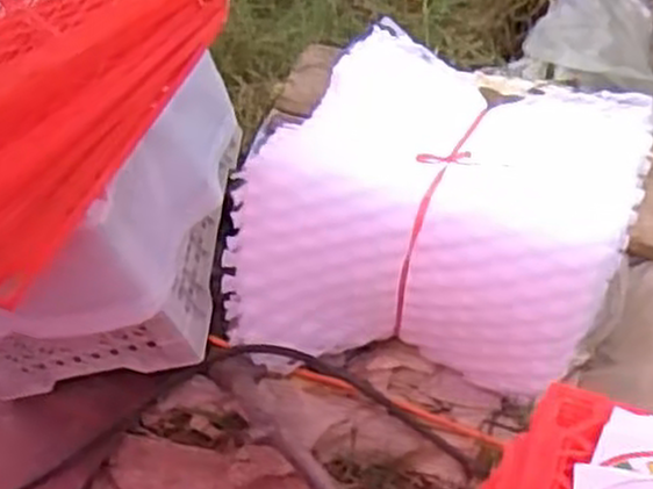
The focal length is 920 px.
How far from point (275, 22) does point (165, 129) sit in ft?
1.749

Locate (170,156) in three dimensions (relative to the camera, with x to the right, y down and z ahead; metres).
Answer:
(-0.177, -0.100, 1.037)

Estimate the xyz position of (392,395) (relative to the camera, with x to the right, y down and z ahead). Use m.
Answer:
(0.073, 0.169, 1.051)

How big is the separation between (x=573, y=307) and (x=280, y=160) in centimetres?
32.8

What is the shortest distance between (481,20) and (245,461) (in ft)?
3.026

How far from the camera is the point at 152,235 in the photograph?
979 millimetres

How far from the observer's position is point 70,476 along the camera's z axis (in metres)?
1.050

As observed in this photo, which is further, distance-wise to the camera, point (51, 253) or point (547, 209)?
point (547, 209)

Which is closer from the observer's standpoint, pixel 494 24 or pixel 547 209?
pixel 547 209

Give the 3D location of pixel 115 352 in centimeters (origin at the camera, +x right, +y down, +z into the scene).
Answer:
(-23.9, 12.2, 103.6)

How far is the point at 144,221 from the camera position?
0.963 meters

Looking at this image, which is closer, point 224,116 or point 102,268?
point 102,268

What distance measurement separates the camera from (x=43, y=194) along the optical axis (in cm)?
84.8

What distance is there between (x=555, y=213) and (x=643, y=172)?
0.488 ft

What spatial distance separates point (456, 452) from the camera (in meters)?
1.011

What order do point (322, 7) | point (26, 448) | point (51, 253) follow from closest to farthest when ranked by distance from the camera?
1. point (51, 253)
2. point (26, 448)
3. point (322, 7)

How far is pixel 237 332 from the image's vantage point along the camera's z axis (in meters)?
1.053

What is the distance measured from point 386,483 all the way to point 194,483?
0.215m

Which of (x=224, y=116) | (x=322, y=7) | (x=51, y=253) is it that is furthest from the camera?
(x=322, y=7)

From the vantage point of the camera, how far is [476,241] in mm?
917

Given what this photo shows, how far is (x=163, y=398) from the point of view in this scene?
3.427ft

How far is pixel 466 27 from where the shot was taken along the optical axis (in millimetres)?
1566

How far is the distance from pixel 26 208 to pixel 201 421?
0.330 meters
